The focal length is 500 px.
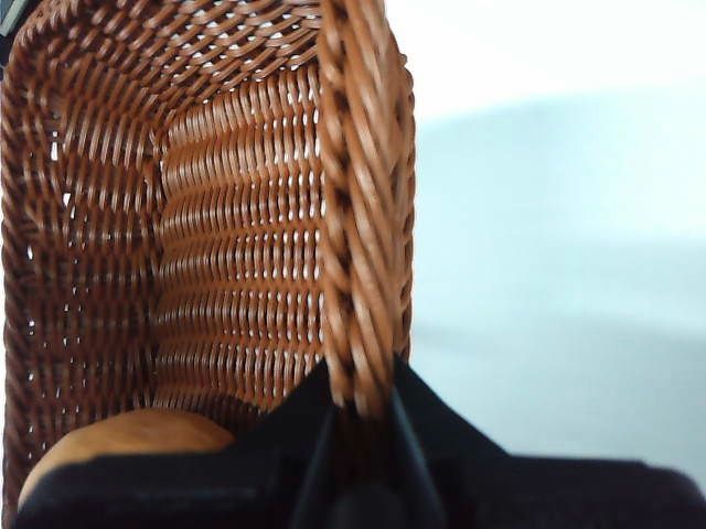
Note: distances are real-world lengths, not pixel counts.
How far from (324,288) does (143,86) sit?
173mm

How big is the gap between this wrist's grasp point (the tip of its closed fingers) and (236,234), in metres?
0.100

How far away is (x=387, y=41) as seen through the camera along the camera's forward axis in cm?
10.7

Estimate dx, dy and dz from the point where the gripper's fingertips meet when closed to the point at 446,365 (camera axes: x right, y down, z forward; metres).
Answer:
(0.051, 0.036, 0.165)

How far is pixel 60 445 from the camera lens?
0.169m

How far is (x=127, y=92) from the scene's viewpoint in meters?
0.225

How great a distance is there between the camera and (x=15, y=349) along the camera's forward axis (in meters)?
0.207

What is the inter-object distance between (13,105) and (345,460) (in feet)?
0.676

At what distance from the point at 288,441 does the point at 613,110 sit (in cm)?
30.8

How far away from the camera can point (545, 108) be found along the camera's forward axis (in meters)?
0.332

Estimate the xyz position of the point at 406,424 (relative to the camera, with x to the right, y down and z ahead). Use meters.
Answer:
(0.008, 0.029, 0.090)

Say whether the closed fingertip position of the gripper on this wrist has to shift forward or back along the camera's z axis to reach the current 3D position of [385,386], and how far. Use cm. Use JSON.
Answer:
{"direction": "back", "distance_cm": 2.9}

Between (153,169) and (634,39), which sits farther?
(634,39)

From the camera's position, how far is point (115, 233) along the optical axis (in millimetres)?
234

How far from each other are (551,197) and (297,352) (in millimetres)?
199

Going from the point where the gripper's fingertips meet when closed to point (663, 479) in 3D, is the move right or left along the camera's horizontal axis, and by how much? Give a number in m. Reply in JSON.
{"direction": "right", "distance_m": 0.034}

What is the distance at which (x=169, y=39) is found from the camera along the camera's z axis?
20.1cm

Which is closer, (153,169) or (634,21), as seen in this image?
(153,169)

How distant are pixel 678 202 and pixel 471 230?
114 mm

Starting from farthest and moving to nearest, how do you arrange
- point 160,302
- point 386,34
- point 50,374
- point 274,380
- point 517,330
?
point 517,330, point 160,302, point 50,374, point 274,380, point 386,34

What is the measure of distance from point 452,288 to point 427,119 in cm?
14.0

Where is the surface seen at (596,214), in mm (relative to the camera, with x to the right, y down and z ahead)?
(136, -28, 291)

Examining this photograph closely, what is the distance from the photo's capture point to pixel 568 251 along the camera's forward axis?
289mm

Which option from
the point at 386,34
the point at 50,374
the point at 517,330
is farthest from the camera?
the point at 517,330

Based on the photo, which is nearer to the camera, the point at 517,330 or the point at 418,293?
the point at 517,330

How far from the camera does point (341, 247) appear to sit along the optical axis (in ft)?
0.337

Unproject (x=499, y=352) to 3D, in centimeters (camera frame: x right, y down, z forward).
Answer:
(7.9, 5.2, 28.7)
